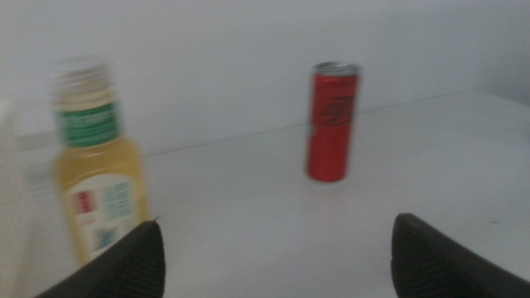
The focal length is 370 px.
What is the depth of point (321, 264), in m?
0.360
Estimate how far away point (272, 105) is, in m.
0.631
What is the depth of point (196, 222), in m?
0.425
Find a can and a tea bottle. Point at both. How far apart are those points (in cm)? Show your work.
Can: at (332, 122), depth ≈ 43.9 cm
Tea bottle: at (94, 161), depth ≈ 27.3 cm
Difference across the image ≈ 20.5 cm
Depth difference = 43.9 - 27.3 = 16.6 cm
Straight-line distance = √(difference across the image² + depth difference²) = √(20.5² + 16.6²) = 26.4 cm
